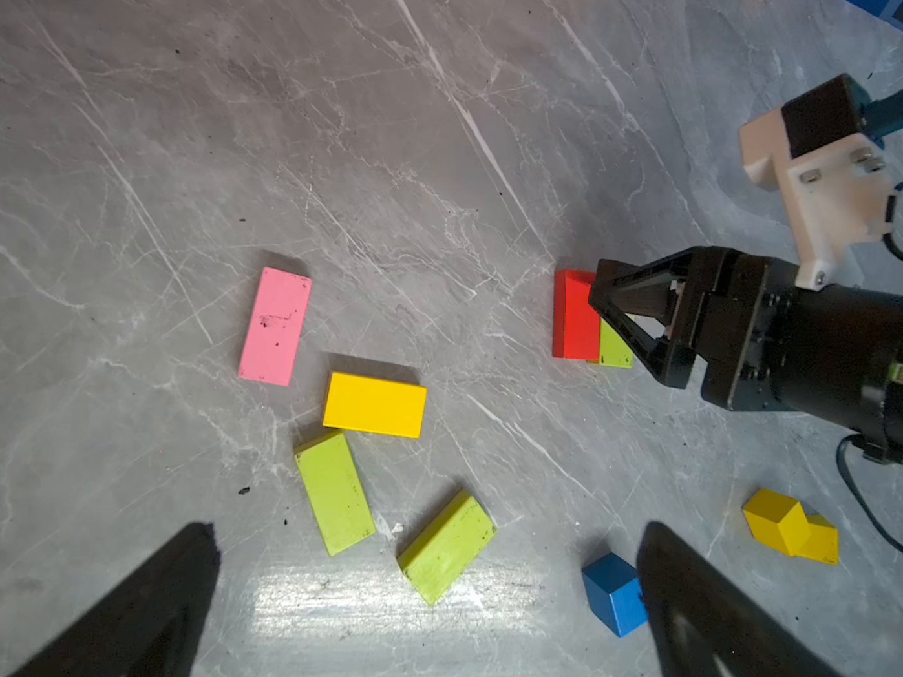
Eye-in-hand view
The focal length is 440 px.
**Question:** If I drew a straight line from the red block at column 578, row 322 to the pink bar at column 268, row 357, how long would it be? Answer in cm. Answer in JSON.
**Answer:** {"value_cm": 21.0}

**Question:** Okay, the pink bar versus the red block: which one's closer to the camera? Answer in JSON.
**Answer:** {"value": "pink bar"}

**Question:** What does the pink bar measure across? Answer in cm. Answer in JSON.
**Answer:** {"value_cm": 2.8}

